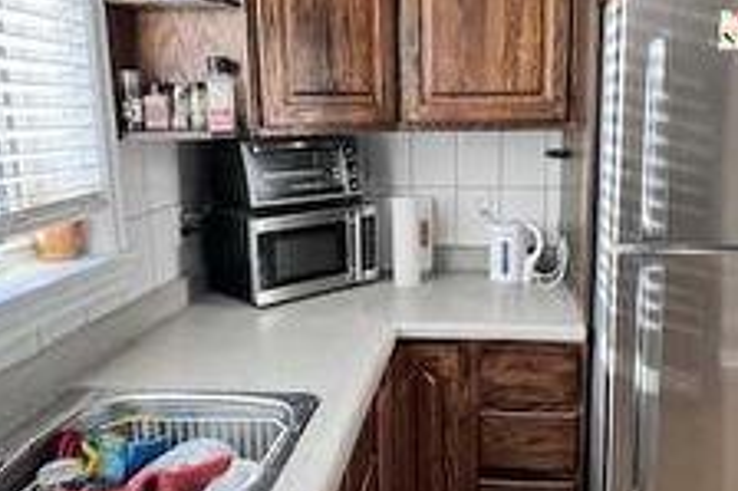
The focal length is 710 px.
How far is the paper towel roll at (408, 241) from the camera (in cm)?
226.4
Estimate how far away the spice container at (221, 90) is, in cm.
181.7
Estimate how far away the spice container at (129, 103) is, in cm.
176.0
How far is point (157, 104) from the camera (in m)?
1.791
